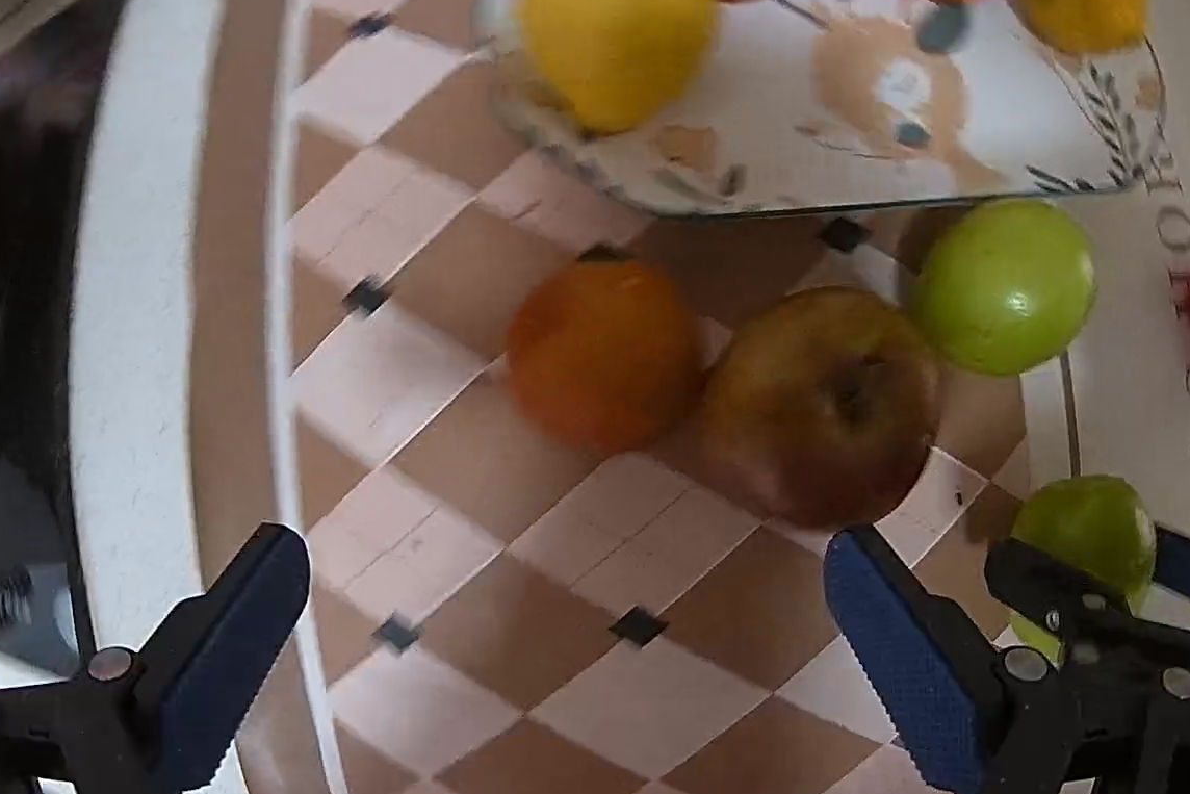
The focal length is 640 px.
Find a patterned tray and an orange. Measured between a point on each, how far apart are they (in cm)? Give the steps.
Patterned tray: at (922, 155), depth ≈ 18.7 cm
Orange: at (606, 353), depth ≈ 15.5 cm
Gap in the image plane ≈ 13.1 cm
Depth gap = 18.7 - 15.5 = 3.2 cm
Total distance = sqrt(gap in the image plane^2 + depth gap^2) = sqrt(13.1^2 + 3.2^2) = 13.5 cm
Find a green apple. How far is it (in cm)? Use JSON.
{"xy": [1006, 285], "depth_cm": 14.3}
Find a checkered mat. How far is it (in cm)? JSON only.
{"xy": [454, 553], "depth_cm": 20.3}
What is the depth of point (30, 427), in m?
0.24
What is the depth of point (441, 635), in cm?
20.0
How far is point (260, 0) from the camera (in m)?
0.25
